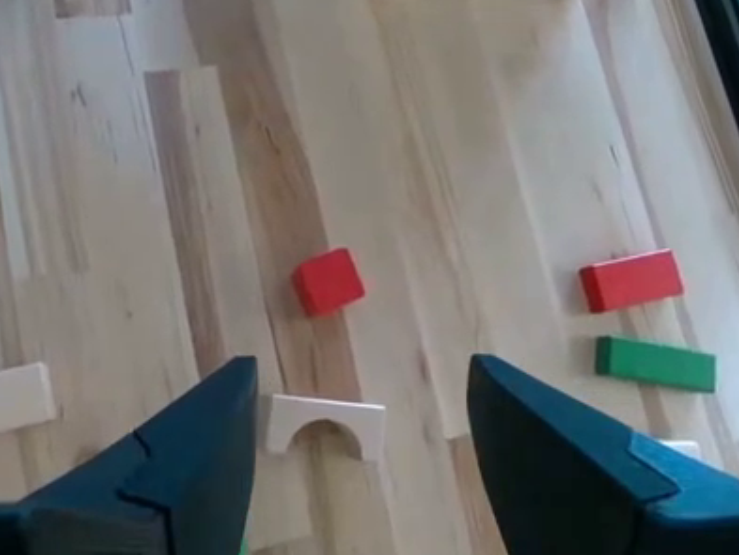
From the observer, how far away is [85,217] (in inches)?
12.89

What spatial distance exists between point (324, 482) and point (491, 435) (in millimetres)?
263

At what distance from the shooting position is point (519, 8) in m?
0.433

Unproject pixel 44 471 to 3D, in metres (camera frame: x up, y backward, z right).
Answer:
(-0.100, -0.300, -0.168)

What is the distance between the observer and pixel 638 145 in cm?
43.9

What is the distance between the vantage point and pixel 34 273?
0.315 meters

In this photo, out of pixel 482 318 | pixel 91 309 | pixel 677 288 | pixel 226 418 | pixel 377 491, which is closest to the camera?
pixel 226 418

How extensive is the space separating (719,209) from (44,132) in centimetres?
44.4

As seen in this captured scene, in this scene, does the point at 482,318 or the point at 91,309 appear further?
the point at 482,318

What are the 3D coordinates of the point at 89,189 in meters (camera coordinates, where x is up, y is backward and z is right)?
(0.050, -0.331, -0.158)

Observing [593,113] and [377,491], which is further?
[593,113]

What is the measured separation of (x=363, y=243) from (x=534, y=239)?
0.374 ft

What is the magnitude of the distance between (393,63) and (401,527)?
285mm

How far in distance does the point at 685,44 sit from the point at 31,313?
479mm

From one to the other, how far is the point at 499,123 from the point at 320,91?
12.1 cm

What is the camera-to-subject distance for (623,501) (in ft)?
0.211

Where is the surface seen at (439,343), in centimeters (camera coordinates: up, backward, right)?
(-4.0, -37.3, 4.1)

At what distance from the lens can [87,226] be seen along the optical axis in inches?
12.87

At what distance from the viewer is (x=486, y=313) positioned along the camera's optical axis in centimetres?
38.5

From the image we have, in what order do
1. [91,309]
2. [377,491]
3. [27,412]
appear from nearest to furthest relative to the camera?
[27,412]
[91,309]
[377,491]

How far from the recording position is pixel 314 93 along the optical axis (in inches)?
14.94

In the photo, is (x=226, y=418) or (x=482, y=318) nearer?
(x=226, y=418)

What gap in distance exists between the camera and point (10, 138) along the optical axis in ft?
1.060
